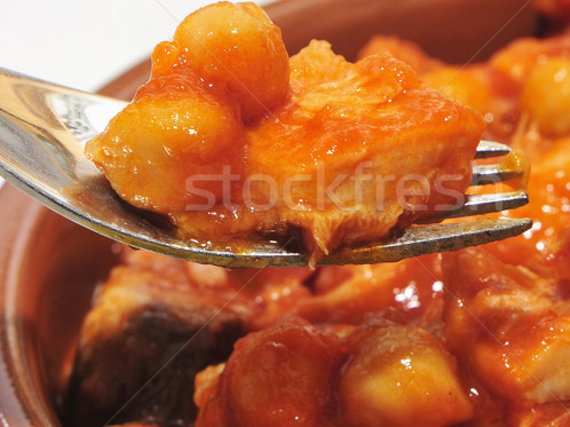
Going by depth from the camera, is the fork tine at (433,239) the nearer one relative to the dark meat piece at (148,345)?
Yes
Can you tell how far the chickpea at (169,147) is from the camera? Use centimeters.
12.9
Is the camera more than 13 cm away from point (564,211)?
Yes
the depth at the food on fork at (283,140)? Use centimeters.
13.4
Can you see whether point (372,422) or point (95,347) is farther from the camera?
point (95,347)
Tell me the distance between the camera and point (481,413). Use centimeters.
14.0
What is the distance between the dark meat piece at (148,345) and the fork tine at (433,239), measured point to point? Use centimeters.
4.6
Please determine how far apart the chickpea at (169,147) and point (564,211) are. Use centimeters.
6.4
